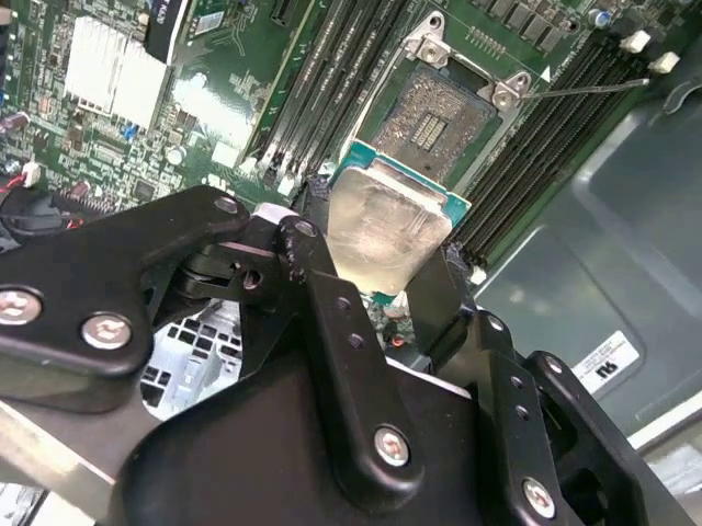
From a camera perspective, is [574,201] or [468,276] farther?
[468,276]

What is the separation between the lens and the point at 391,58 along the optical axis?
22.2 centimetres

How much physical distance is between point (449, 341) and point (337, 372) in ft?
0.20

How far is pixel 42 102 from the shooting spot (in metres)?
0.23

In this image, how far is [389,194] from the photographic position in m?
0.14

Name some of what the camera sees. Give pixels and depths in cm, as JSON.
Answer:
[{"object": "cpu", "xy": [385, 218], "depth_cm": 14.2}]

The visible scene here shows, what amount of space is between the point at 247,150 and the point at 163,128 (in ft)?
0.20

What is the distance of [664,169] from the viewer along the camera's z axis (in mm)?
208

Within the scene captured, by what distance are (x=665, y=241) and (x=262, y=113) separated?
191 millimetres

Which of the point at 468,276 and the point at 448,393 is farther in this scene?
the point at 468,276

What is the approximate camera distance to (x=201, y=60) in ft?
0.73

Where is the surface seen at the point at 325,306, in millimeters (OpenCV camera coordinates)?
(-5, 9, 83)

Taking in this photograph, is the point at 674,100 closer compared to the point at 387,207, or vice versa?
the point at 387,207

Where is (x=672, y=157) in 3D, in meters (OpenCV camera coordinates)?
(0.156, -0.050, 0.207)

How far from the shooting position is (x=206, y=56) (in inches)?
8.73

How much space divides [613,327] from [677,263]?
0.121 feet

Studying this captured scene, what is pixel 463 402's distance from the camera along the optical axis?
8.9 centimetres

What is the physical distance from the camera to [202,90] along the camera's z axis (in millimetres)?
231
